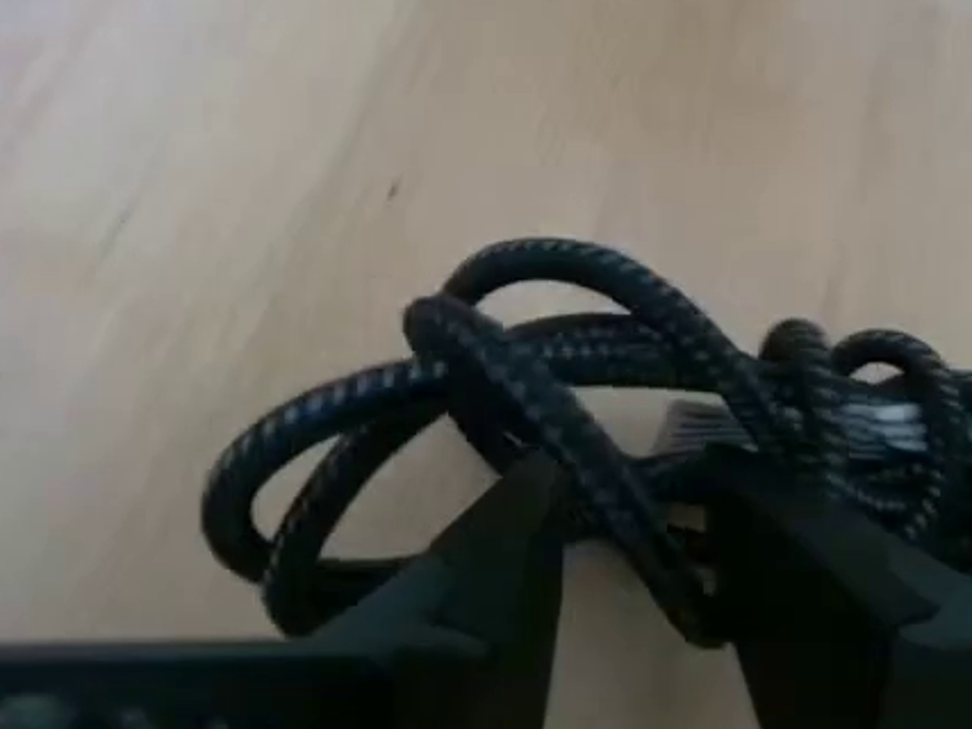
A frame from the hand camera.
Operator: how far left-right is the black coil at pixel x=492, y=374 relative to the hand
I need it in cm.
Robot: left 1.9
